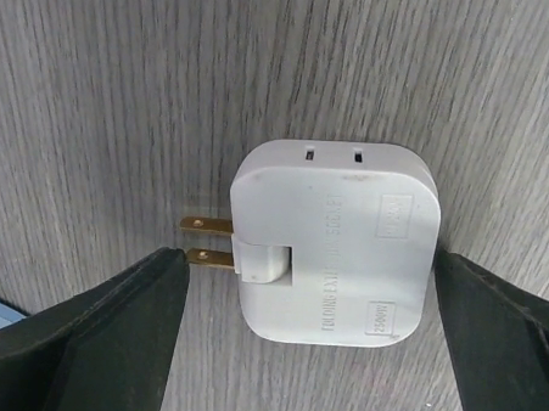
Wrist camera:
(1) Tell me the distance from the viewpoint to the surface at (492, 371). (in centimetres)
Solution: The depth is 9.4 cm.
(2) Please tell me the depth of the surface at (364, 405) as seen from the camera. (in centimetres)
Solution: The surface at (364, 405) sits about 19.7 cm away.
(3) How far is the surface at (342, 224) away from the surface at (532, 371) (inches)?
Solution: It's about 2.4 in.
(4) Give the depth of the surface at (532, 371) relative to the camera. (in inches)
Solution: The depth is 3.0 in.
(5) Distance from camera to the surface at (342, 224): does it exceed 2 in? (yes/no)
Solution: Yes
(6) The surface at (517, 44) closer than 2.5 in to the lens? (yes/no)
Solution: No
